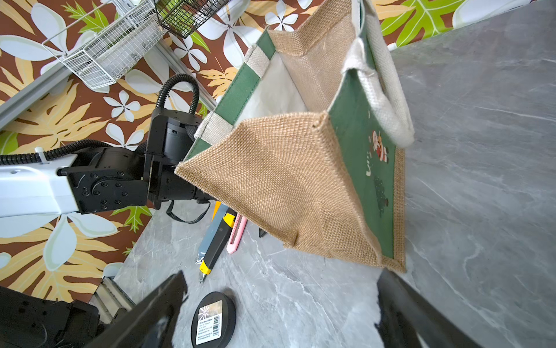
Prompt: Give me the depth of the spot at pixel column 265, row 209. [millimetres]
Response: Its depth is about 261 mm.

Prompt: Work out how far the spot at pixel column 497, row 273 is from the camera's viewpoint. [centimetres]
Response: Depth: 20.6 cm.

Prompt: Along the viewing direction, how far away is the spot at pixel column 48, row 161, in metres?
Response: About 0.229 m.

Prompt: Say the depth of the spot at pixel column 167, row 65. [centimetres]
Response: It's about 78.9 cm away.

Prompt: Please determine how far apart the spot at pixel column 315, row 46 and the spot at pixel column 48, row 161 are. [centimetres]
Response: Roughly 35.9 cm in a straight line.

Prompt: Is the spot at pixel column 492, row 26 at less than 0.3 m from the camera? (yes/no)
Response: no

